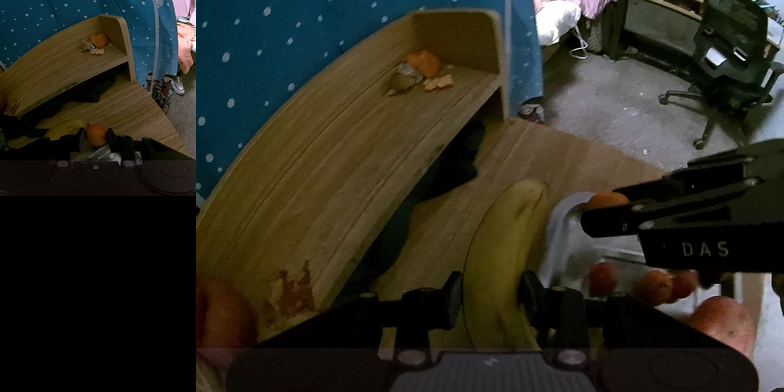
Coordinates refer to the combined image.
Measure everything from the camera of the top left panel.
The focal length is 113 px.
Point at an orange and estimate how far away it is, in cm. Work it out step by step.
Position in the image: (96, 135)
Edge pixels: (96, 124), (96, 146)
Span in pixels = 146 - 124 = 22 px
Physical span ≈ 2.9 cm
Depth = focal length × physical span / span in pixels = 113 × 2.9 / 22 = 14.9 cm
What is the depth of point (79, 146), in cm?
9.9
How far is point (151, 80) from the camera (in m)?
0.381
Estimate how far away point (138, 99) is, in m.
0.206
